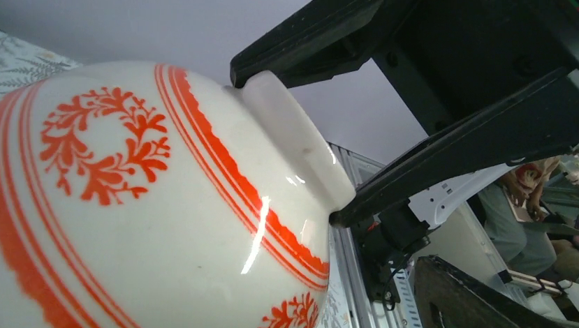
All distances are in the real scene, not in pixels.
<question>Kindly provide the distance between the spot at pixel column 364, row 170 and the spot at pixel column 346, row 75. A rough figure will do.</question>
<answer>Approx. 262 mm.</answer>
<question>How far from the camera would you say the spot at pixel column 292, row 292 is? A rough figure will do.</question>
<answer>Approx. 65 mm.</answer>
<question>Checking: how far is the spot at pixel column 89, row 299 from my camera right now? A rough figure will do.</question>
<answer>Approx. 45 mm.</answer>
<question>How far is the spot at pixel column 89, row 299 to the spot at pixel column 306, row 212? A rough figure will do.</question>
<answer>Approx. 46 mm.</answer>
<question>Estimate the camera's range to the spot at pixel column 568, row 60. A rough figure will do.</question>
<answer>Approx. 83 mm.</answer>
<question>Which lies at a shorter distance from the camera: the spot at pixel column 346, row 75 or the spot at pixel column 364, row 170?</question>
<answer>The spot at pixel column 346, row 75.</answer>
